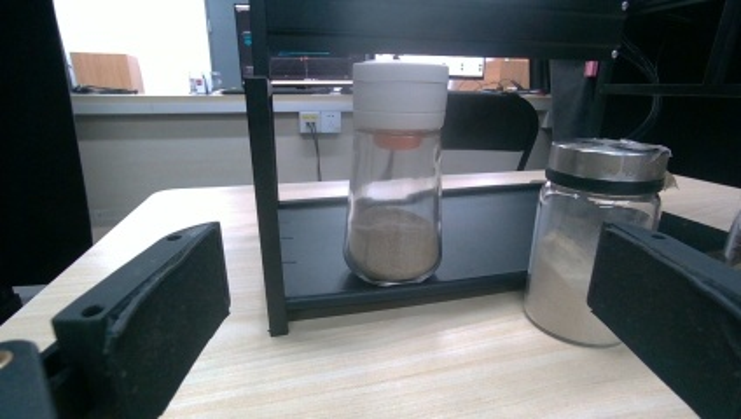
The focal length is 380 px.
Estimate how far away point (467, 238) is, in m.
0.376
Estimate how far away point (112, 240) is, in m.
0.415
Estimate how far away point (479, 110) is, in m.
1.203
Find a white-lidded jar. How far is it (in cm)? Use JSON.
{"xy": [395, 175], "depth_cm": 25.2}
